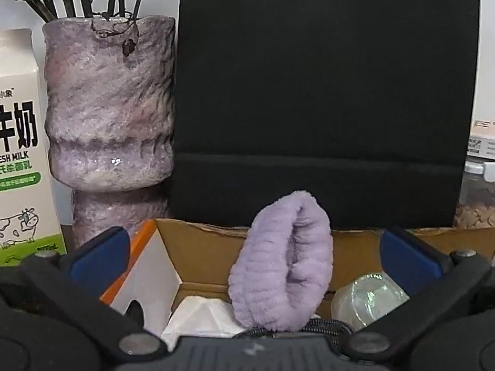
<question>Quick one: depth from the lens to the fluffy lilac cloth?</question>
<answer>24.7 cm.</answer>
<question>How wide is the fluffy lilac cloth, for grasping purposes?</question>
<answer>6.7 cm.</answer>
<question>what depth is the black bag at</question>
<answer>30.0 cm.</answer>
